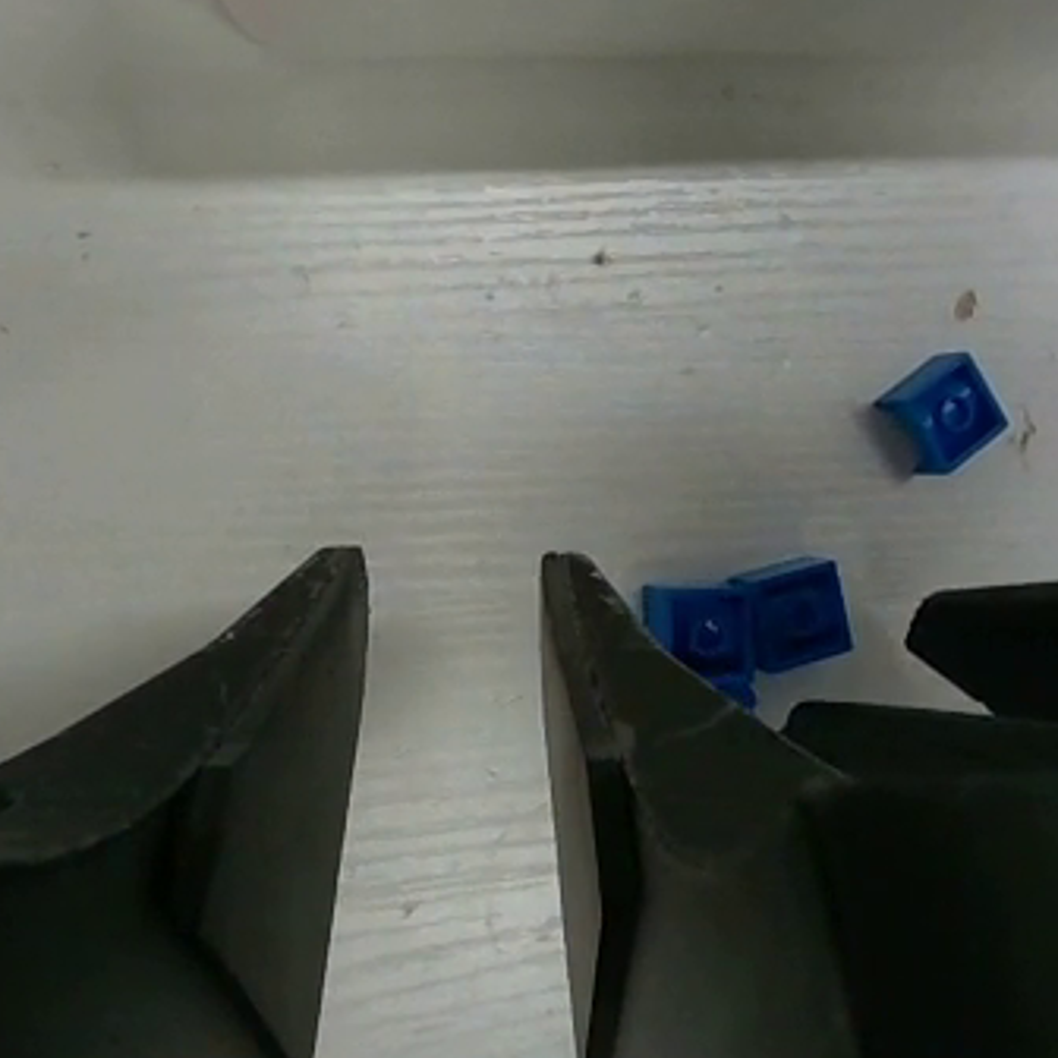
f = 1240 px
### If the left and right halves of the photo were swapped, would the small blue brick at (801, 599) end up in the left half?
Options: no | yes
yes

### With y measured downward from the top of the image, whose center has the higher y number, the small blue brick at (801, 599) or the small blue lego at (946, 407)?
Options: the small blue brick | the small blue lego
the small blue brick

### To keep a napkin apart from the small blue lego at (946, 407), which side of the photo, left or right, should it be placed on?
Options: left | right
left

